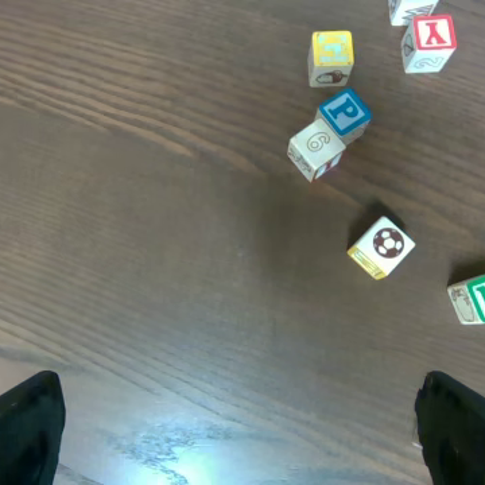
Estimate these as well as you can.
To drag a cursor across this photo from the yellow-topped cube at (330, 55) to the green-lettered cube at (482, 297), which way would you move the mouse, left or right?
right

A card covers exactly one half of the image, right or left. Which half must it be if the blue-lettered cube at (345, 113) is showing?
left

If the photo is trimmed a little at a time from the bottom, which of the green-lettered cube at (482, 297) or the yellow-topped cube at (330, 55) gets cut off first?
the green-lettered cube

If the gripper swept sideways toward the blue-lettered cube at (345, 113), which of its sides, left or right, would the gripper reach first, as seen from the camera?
left

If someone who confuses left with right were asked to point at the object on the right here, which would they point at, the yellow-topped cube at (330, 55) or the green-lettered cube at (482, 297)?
the yellow-topped cube

